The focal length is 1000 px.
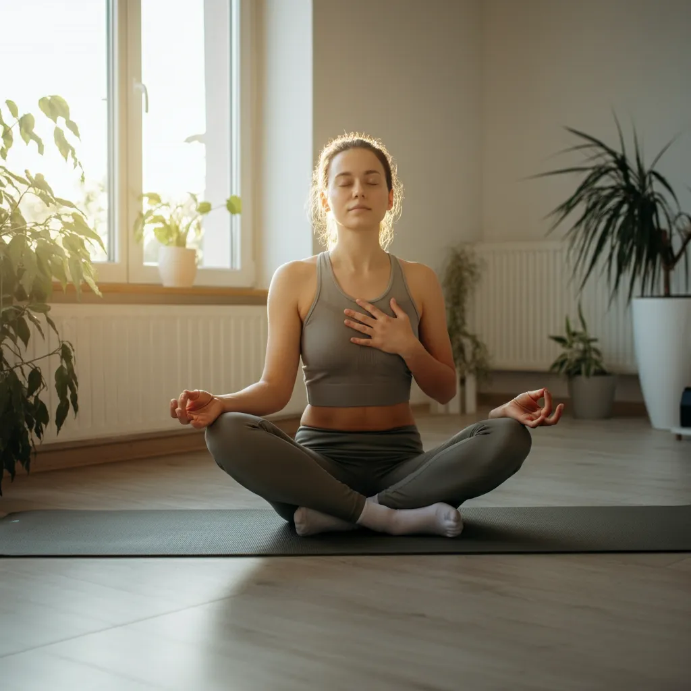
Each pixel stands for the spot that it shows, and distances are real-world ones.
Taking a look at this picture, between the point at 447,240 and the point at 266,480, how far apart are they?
3.57 meters

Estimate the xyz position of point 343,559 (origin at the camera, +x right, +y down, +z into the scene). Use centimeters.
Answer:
(0, 43, 201)

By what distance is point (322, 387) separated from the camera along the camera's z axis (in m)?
2.28

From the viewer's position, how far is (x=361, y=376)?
2264mm

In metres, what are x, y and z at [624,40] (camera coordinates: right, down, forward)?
(1.47, -1.61, 5.26)

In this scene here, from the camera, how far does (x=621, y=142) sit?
4.94m

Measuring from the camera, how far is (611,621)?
1.58 m

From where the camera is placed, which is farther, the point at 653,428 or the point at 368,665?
the point at 653,428

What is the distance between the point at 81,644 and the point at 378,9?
4077 mm

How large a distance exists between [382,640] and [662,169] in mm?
4212

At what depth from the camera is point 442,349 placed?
2.38 meters

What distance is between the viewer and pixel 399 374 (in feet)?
7.52

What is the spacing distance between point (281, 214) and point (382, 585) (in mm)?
2997

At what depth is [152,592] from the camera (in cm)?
176

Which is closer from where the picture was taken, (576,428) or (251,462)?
(251,462)

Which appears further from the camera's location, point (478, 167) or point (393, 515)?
point (478, 167)

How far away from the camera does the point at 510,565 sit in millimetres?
1946

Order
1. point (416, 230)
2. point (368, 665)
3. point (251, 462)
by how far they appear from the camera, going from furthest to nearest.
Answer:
1. point (416, 230)
2. point (251, 462)
3. point (368, 665)

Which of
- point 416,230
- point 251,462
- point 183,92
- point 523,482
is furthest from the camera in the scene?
point 416,230

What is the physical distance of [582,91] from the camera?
5414 mm

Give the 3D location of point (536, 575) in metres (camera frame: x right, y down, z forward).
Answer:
(0.36, 0.43, 1.88)

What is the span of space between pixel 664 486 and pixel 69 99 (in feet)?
8.31

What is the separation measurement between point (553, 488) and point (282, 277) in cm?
112
